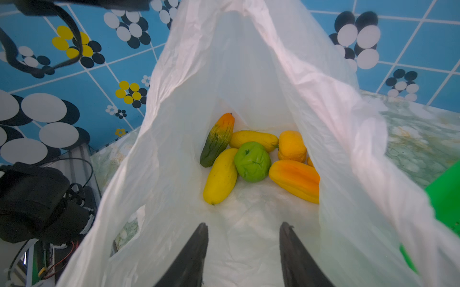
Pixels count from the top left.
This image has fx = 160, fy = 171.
The green fruit at pixel (253, 162): how wide?
6.7 cm.

Tell me the distance from the viewpoint to the green fruit at pixel (253, 162).
30.5 cm.

